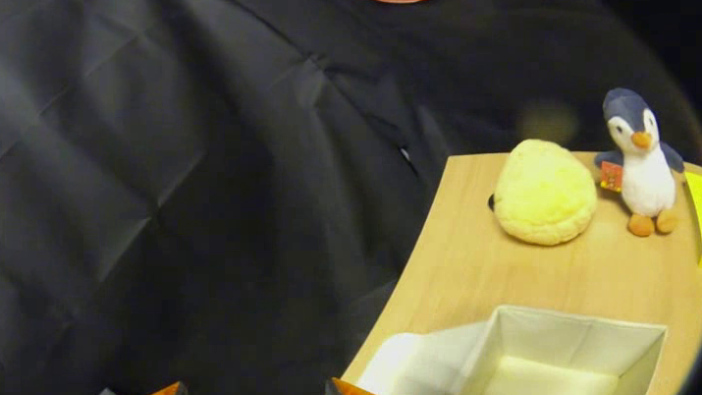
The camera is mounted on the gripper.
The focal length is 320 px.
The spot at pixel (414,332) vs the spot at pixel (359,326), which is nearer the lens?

It's the spot at pixel (414,332).

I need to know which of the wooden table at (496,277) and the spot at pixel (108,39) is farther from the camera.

The spot at pixel (108,39) sits farther back.

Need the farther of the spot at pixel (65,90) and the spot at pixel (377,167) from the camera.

My answer is the spot at pixel (377,167).

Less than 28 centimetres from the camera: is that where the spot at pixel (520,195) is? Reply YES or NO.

NO

